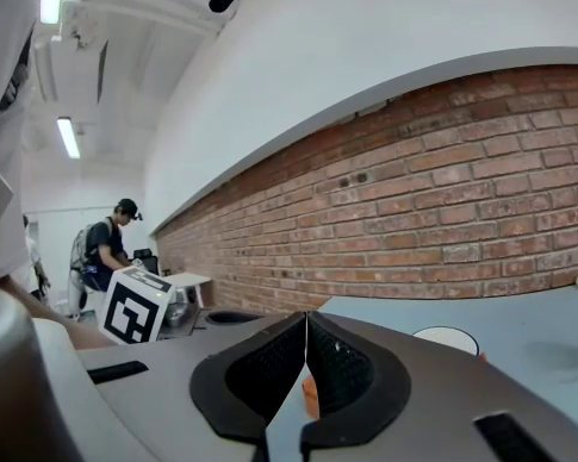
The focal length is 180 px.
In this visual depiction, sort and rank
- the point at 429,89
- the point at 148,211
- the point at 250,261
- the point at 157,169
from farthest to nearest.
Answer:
the point at 148,211 > the point at 157,169 > the point at 250,261 > the point at 429,89

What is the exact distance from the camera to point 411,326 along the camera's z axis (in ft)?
1.226

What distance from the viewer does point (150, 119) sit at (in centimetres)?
229.0

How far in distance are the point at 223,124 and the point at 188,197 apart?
2.236ft

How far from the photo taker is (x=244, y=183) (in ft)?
3.371

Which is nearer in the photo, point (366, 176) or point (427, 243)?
point (427, 243)

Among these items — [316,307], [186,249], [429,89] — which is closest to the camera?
[429,89]

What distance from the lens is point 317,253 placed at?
28.87 inches

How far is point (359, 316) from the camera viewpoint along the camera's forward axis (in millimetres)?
503

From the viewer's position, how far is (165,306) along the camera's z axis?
140 millimetres

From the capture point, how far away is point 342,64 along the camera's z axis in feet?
1.400

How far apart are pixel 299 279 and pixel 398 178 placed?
1.921ft

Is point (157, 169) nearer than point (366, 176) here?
No

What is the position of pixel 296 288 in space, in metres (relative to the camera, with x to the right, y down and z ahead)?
(0.032, 0.276, 0.839)

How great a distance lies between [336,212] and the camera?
65.6 cm

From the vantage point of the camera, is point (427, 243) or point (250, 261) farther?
point (250, 261)

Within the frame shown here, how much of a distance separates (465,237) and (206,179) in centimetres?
128.4

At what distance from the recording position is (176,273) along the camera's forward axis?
7.845 feet

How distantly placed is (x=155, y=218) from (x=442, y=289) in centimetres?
334.7

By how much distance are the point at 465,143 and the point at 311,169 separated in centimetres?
54.6

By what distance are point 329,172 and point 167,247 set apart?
9.673 ft

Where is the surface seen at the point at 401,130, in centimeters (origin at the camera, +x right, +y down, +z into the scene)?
(35.0, -32.1, 46.3)

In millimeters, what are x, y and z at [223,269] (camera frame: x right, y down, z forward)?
(-495, 291, 1321)
